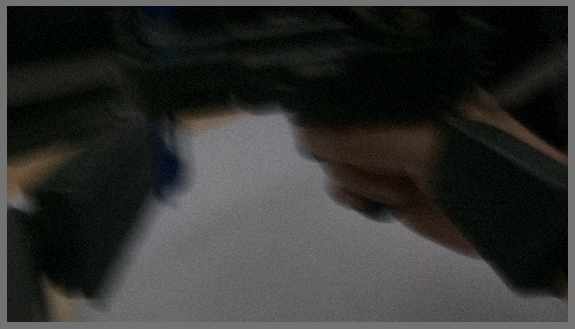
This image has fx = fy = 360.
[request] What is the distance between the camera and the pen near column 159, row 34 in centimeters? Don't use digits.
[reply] thirteen centimetres
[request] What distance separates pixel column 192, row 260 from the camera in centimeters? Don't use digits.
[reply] thirty-one centimetres
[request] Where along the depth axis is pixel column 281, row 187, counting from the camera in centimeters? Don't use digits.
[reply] forty-two centimetres
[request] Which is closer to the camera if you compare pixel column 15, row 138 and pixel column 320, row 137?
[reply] pixel column 320, row 137
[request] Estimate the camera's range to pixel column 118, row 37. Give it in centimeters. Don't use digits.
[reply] one hundred sixty-eight centimetres
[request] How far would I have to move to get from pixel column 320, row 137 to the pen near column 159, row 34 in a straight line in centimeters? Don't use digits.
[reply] seven centimetres
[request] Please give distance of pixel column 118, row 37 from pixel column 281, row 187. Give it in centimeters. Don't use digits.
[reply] one hundred sixty-four centimetres
